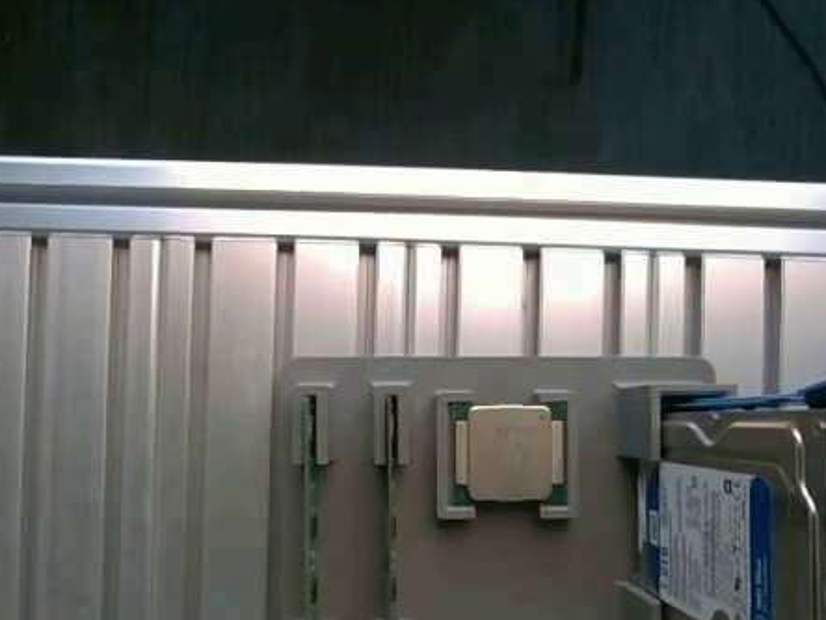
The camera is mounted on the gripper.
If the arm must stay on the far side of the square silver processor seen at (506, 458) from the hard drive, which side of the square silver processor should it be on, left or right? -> left
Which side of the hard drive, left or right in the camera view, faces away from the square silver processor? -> right
